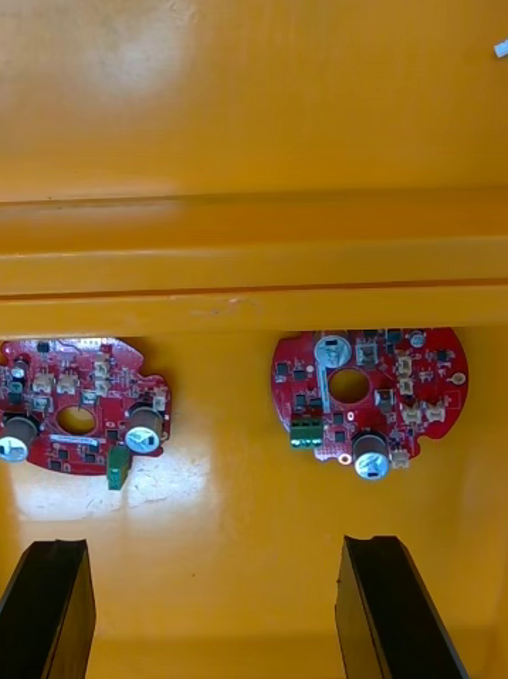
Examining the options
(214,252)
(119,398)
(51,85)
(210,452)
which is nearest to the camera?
(214,252)

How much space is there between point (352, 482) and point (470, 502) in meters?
0.067

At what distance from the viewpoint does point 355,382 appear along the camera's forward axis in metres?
0.275

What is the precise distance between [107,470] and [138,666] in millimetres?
161

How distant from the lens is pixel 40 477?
0.967ft

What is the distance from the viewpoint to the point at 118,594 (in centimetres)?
33.2

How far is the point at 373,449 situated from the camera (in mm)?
272

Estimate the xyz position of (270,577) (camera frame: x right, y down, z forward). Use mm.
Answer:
(9, 136, 332)

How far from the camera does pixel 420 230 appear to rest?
0.191 metres

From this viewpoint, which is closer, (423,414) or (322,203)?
(322,203)

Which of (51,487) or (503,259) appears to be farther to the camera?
(51,487)

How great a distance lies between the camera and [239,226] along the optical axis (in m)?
0.202

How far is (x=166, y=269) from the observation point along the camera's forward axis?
0.604 ft

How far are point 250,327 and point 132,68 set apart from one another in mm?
116

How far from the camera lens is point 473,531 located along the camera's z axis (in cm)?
32.5

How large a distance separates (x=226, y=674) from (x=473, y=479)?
19.7cm

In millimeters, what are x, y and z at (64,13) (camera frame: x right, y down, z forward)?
(-74, -127, 203)

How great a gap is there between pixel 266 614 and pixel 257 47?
30.7 cm

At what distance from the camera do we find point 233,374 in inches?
10.80

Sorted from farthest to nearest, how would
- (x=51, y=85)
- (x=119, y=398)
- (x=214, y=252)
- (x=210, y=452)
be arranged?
(x=210, y=452)
(x=119, y=398)
(x=51, y=85)
(x=214, y=252)

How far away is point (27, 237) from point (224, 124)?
9.3 centimetres

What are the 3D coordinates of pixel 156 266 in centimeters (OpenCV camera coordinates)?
(-3.2, -2.4, 18.3)

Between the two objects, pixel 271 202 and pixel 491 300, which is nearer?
pixel 491 300
